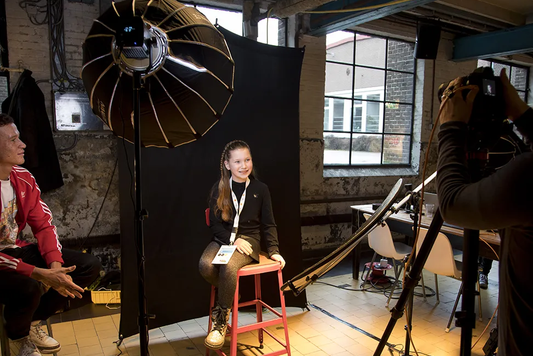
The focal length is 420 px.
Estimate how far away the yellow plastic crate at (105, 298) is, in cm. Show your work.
Edges: (91, 297), (120, 296)
True size ≈ 25.9 cm
Size in the image = √((120 − 91)² + (297 − 296)²) = 29 px
Distance from the camera = focal length × true size ÷ size in the image = 420 × 25.9 ÷ 29 = 375.1 cm
